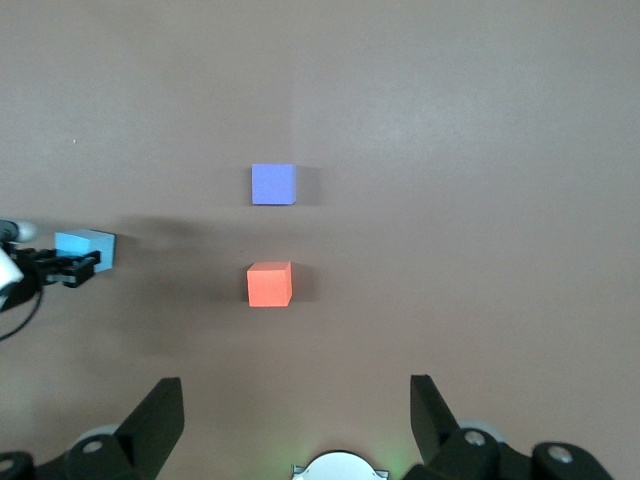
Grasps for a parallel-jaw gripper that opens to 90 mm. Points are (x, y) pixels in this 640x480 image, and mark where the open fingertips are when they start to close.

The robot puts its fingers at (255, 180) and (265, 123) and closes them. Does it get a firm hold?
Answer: No

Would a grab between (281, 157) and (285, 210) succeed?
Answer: Yes

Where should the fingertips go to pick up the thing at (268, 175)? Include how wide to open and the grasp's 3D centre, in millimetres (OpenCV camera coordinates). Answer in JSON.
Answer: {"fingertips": [[269, 210], [282, 156]], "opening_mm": 88, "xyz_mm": [-74, -92, 613]}

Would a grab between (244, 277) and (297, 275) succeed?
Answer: Yes

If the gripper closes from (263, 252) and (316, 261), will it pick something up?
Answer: No

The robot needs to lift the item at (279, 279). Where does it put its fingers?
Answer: [[246, 283], [296, 282]]

